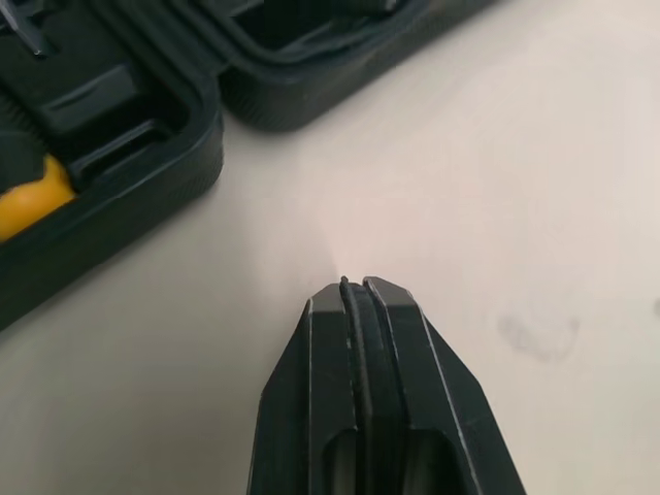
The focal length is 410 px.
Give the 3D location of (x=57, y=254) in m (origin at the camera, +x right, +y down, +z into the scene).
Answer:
(-0.057, 0.001, 0.085)

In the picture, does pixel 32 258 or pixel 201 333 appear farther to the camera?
pixel 201 333

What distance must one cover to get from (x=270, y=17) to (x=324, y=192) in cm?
5.5

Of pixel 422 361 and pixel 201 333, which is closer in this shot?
pixel 422 361

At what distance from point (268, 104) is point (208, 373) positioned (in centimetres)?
7.2

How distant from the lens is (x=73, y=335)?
0.099m

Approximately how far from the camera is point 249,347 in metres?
0.102

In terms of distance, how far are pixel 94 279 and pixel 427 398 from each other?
0.089 meters

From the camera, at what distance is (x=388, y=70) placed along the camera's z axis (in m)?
0.135

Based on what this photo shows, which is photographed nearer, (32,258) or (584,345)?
(32,258)

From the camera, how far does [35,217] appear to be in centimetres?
8.9

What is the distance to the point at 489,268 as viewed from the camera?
0.389 feet

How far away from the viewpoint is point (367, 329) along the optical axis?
7.0cm

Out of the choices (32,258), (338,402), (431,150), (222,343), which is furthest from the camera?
(431,150)

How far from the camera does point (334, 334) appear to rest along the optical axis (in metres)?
0.068

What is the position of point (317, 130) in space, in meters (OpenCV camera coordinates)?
(-0.004, -0.038, 0.129)

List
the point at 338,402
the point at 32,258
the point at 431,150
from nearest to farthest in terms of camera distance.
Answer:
1. the point at 338,402
2. the point at 32,258
3. the point at 431,150

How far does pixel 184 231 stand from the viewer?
11.2cm

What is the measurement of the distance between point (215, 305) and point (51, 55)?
81 mm

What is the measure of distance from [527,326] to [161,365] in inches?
3.86

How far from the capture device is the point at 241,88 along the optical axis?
108 mm

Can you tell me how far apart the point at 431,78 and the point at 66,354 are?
0.139 meters

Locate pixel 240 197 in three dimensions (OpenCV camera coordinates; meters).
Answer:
(-0.025, -0.016, 0.117)
